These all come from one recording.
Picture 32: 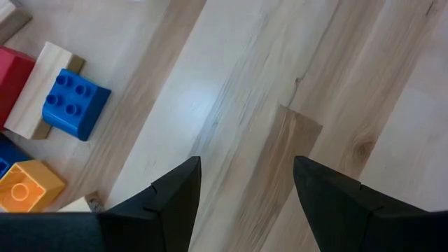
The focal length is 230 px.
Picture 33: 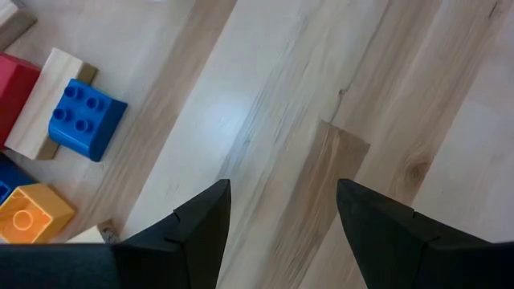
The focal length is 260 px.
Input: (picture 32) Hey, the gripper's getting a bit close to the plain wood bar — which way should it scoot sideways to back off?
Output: right
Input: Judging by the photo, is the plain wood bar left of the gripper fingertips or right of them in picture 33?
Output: left
